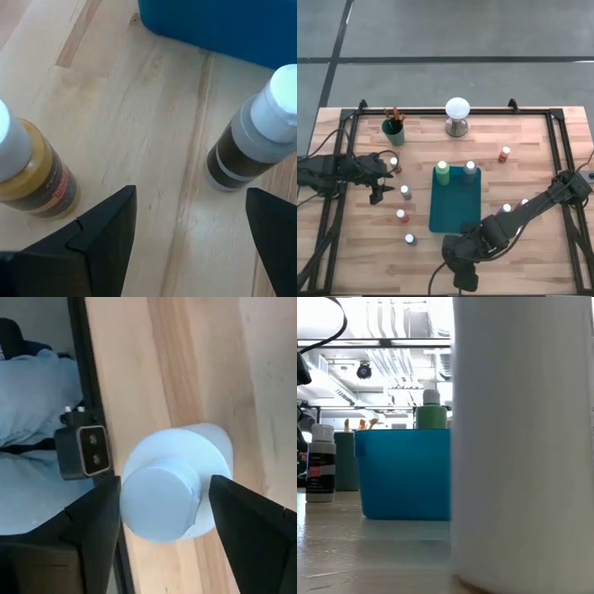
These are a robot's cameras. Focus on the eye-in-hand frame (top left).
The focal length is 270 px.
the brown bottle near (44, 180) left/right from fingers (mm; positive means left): +64
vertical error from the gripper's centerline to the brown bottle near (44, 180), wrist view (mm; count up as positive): +4
